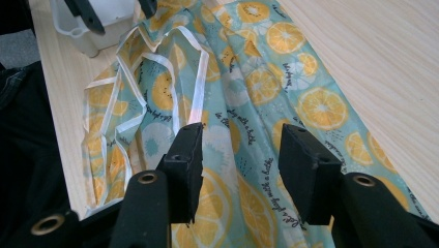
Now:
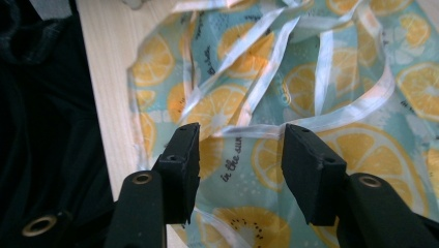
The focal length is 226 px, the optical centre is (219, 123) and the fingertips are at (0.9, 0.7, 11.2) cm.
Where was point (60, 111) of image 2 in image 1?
[24, 151]
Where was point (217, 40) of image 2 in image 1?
[152, 85]
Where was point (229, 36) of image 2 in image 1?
[160, 81]
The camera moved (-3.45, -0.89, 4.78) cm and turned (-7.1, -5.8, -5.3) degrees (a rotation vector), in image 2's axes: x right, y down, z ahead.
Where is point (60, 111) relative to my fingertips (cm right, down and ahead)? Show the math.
Same point in image 1: (24, 151)
Lens distortion: small
Without the rotation = (24, 151) rotated by (7.1, 5.8, 5.3) degrees = (61, 106)
Disparity in y = 106 - 111 = -5 px, too small to triangulate
Estimated depth ≈ 27.7 cm
Right of the camera ≈ -19.7 cm
Down from the camera ≈ -1.6 cm
Offset = (right, down, depth) - fingertips = (-19.7, -1.6, 27.7) - (0.9, 0.7, 11.2) = (-20.6, -2.3, 16.5) cm
If I closed now, would that point be between the fingertips? no
